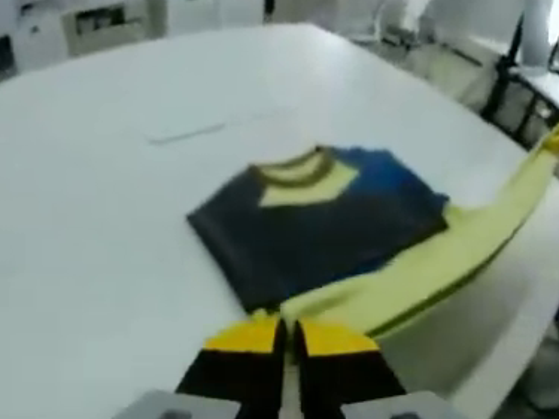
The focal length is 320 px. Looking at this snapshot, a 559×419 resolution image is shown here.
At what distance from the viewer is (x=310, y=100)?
0.633 m

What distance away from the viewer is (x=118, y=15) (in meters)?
3.549

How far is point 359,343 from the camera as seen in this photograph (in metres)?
0.091

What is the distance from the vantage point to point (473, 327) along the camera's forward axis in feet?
0.987

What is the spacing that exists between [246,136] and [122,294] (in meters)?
0.326

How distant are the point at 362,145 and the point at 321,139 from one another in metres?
0.075

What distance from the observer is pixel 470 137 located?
1.979 feet

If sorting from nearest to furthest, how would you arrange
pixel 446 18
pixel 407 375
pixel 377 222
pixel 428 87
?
1. pixel 407 375
2. pixel 377 222
3. pixel 428 87
4. pixel 446 18

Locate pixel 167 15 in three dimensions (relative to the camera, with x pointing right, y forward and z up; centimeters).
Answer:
(-81.3, 185.5, 136.7)

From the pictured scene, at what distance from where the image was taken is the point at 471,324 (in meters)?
0.304

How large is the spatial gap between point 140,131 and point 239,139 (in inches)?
7.03

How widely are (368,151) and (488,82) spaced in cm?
203.2

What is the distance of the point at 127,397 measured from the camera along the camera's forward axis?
0.229m

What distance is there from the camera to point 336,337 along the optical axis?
0.315 ft

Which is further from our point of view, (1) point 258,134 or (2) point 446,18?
(2) point 446,18

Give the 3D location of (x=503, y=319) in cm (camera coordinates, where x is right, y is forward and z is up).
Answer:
(27.5, 30.5, -14.3)

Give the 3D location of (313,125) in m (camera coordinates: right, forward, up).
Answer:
(0.062, 0.562, 0.152)

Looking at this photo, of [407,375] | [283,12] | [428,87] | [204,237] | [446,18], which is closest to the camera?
[407,375]

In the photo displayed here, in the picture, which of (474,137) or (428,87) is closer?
(474,137)

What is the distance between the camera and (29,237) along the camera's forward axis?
32.8 centimetres

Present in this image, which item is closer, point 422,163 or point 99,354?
point 99,354

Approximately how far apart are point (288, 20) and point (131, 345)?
3.802 metres

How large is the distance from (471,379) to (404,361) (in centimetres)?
8.6
